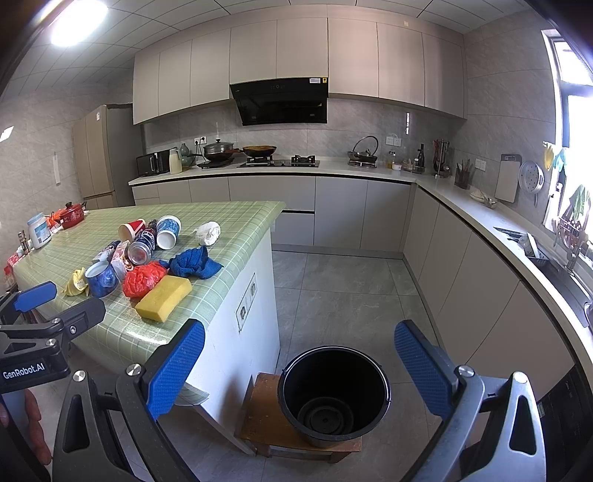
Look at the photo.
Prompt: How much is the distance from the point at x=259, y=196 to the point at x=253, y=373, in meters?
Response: 1.533 meters

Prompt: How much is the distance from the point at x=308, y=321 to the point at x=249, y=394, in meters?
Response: 0.813 meters

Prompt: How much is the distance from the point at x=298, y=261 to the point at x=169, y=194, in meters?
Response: 1.484 meters

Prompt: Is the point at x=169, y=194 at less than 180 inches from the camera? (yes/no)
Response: yes

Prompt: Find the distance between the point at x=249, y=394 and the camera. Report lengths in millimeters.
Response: 672 millimeters

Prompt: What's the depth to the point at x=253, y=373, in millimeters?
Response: 723 millimeters

